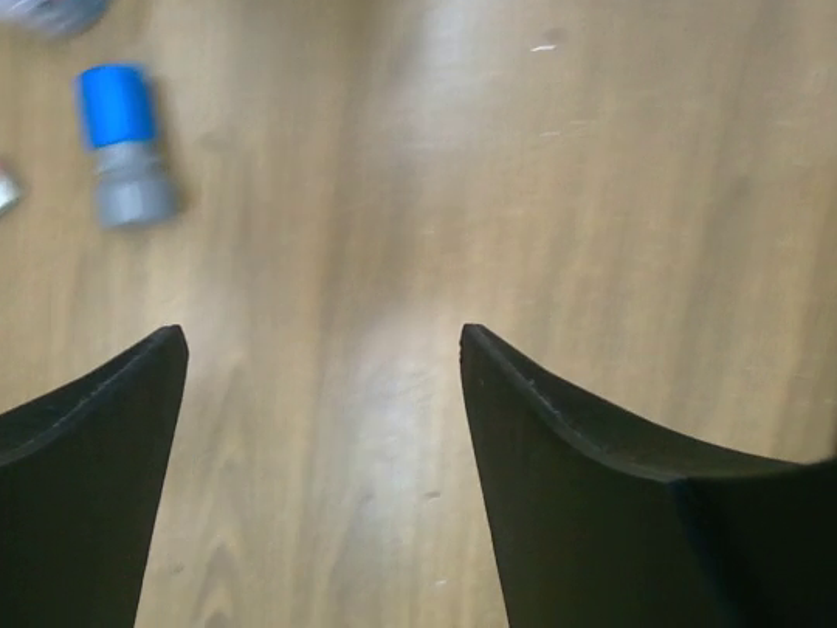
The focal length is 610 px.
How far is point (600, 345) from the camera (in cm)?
27.6
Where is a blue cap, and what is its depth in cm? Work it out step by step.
Location: (115, 96)
Endpoints: (110, 65), (121, 142)
Size in pixels = sqrt((121 - 110)^2 + (142 - 65)^2) = 78 px
Physical size: about 3.1 cm
Depth = focal length * physical size / size in pixels = 610 * 3.1 / 78 = 24.2 cm
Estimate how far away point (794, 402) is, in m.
0.276
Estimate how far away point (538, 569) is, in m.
0.090
